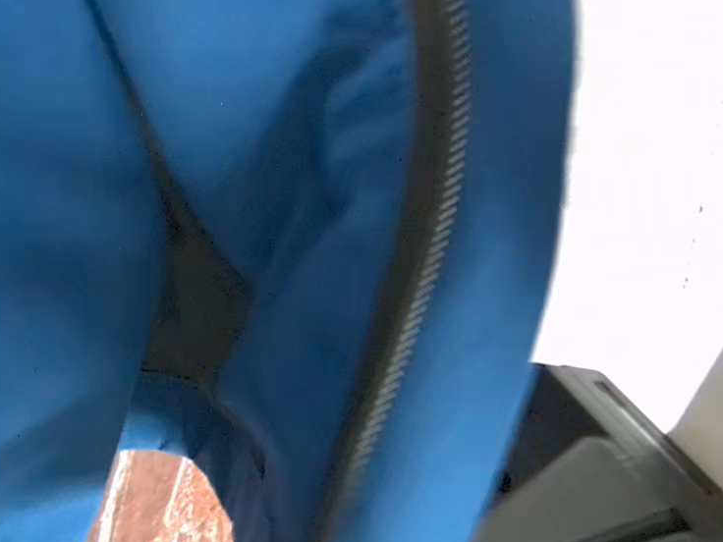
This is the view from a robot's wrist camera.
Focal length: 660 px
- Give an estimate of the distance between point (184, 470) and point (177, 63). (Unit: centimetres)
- Estimated: 17.3 centimetres.
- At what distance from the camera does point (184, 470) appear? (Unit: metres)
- Its depth is about 0.242 metres.
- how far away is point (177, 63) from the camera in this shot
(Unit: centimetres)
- About 10.6 centimetres.
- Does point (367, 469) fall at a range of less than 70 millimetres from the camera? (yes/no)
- no
